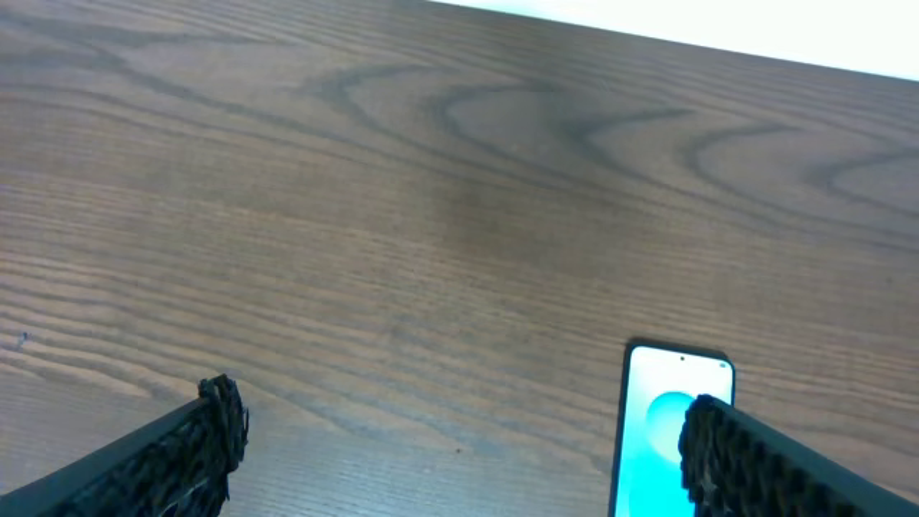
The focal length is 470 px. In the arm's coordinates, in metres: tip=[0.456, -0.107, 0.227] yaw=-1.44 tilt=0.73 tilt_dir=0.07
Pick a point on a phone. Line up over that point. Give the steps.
Phone: at (671, 372)
Going straight down, the gripper lands at: (442, 399)
Offset right in the image: about 0.158 m
Offset up in the image: about 0.018 m
Image right, in the arm's axes = (cos(yaw), sin(yaw)) = (cos(-1.44), sin(-1.44)) = (0.130, -0.991)
Image up, in the arm's axes = (-sin(yaw), cos(yaw)) = (0.991, 0.130)
Move = offset right * image right + offset up * image up = 0.158 * (0.130, -0.991) + 0.018 * (0.991, 0.130) = (0.038, -0.154) m
New position = tip + move = (0.456, -0.107) + (0.038, -0.154) = (0.494, -0.261) m
Length of the move = sqrt(0.038^2 + (-0.154)^2) = 0.159 m
Already lined up (within 0.02 m)? 0.159 >= 0.02, so no
